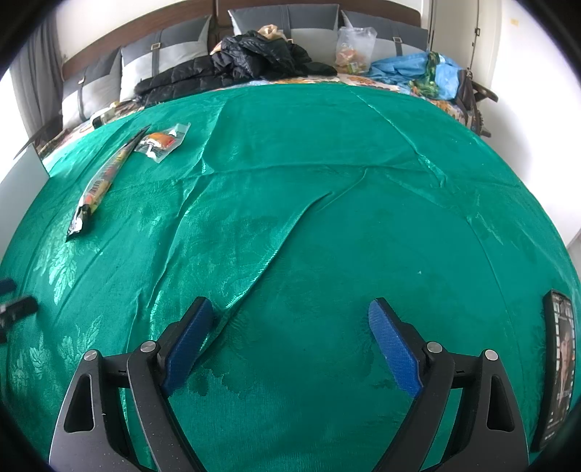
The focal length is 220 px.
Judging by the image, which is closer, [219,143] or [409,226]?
[409,226]

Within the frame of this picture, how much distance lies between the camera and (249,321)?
0.109 meters

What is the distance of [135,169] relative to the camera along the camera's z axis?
206 millimetres

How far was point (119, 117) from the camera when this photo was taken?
632 mm

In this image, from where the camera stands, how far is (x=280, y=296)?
4.63 inches

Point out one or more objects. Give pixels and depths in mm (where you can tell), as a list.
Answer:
- clear packet [163,142]
- black jacket [254,58]: 612 mm
- green cloth [326,181]: 175 mm
- clear bag [354,45]
- long pack [99,181]: 185 mm
- dark snack pack [559,367]

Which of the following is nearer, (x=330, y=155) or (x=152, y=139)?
(x=330, y=155)

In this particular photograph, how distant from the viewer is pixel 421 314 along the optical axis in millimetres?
106

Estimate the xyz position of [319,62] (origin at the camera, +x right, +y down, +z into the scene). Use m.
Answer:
(0.134, -0.768, 0.739)

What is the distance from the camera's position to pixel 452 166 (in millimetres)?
200

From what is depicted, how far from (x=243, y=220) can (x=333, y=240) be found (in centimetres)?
6.2

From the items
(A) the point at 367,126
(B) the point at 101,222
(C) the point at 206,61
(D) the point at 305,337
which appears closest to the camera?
(D) the point at 305,337

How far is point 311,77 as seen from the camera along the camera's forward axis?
2.369 feet

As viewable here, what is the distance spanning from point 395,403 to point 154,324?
13.6cm

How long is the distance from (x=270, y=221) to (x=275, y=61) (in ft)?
2.649

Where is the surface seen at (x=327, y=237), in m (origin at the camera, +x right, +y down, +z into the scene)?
(0.025, -0.001, 0.140)

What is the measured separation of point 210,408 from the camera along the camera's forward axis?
80 mm

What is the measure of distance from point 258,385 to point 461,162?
31.1cm
